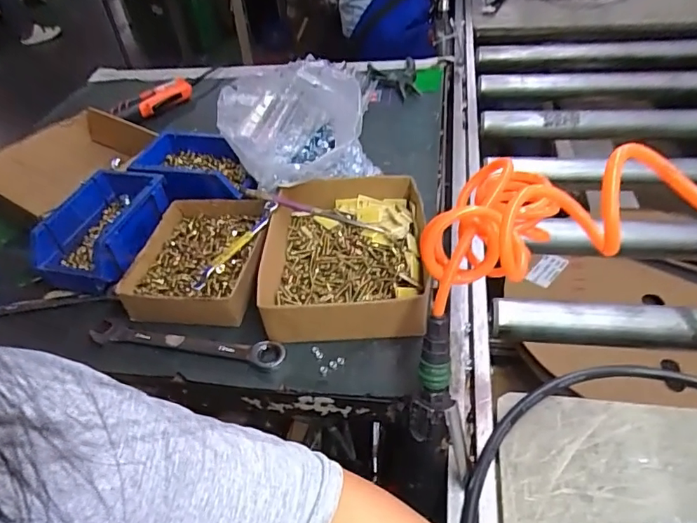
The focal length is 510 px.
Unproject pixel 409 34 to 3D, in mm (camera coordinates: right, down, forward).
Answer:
(160, -595, 1333)

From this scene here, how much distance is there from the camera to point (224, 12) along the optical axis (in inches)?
87.70

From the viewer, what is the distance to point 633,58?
1.081 meters

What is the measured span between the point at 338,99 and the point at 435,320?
1.121 feet

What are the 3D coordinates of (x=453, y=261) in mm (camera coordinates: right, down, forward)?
(81, 0, 393)

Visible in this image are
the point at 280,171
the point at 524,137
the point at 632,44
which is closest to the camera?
the point at 280,171

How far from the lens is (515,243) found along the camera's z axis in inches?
13.22

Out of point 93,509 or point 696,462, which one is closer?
point 93,509

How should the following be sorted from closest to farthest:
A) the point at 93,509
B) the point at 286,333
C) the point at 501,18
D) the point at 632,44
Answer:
the point at 93,509
the point at 286,333
the point at 632,44
the point at 501,18

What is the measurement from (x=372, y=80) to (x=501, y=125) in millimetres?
249

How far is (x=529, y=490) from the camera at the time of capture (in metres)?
0.417

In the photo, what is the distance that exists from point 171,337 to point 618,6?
1250mm

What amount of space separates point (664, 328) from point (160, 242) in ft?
1.928

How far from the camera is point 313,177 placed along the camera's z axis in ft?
2.065

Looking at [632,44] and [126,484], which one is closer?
[126,484]

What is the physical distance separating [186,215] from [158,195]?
1.65 inches

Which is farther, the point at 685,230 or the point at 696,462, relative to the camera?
the point at 685,230

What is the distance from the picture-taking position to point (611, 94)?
0.971m

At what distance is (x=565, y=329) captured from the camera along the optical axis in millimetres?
569

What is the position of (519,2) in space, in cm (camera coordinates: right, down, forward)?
(42.9, -64.9, 127.7)

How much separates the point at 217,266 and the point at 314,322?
145mm

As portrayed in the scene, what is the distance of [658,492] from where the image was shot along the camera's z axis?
16.12 inches

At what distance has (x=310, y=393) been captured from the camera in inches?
18.91
